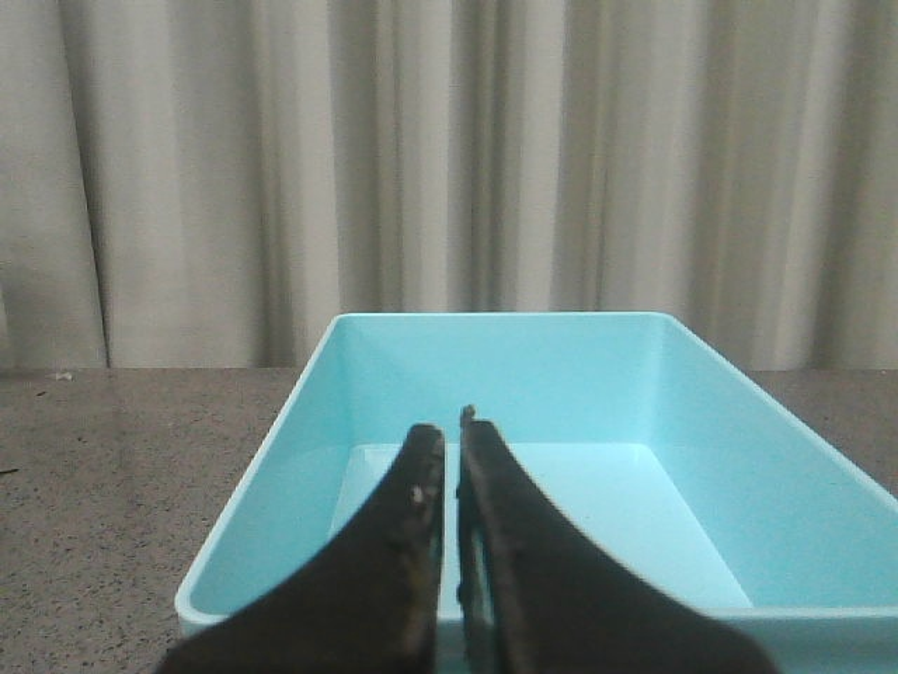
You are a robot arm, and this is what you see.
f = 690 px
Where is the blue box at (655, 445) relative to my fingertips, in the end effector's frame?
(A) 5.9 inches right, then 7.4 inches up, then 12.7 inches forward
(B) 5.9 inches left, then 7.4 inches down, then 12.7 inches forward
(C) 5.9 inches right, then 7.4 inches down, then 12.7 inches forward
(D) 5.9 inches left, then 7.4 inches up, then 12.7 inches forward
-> (C)
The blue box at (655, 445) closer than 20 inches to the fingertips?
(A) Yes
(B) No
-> (A)
